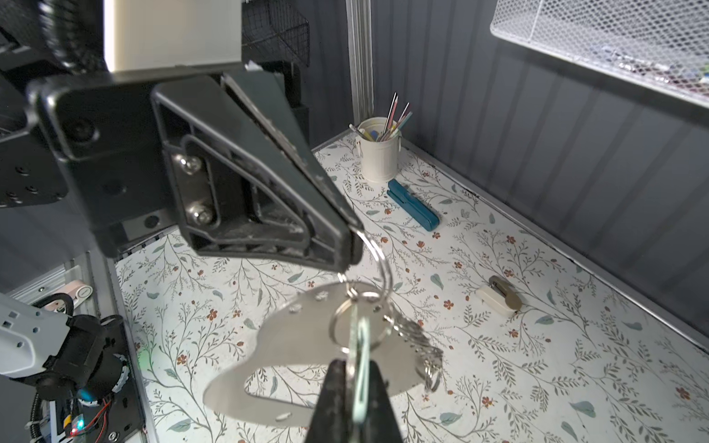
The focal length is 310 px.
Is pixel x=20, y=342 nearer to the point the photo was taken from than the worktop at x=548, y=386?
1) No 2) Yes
2)
